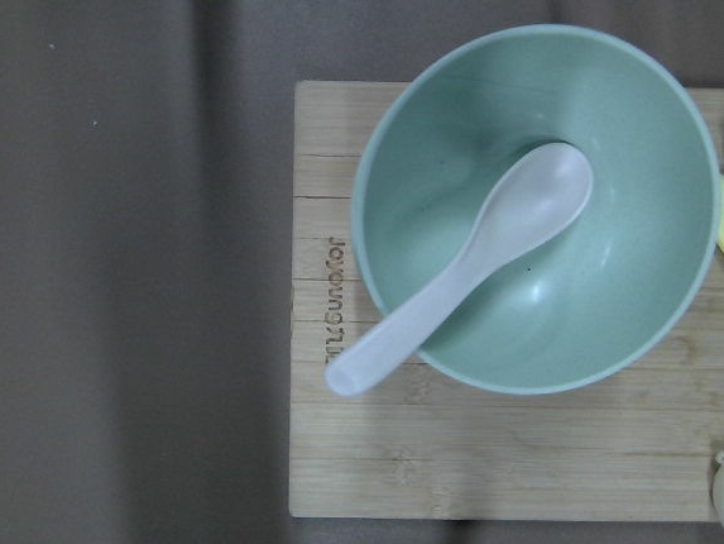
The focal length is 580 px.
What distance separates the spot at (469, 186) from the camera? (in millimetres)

Approximately 266 millimeters.

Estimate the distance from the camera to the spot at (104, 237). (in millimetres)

328 millimeters from the camera.

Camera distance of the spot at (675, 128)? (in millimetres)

219 millimeters.

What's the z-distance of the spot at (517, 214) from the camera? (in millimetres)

Around 252 millimeters.

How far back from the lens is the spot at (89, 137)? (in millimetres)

I'd estimate 326 millimeters.

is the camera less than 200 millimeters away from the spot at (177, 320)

nope

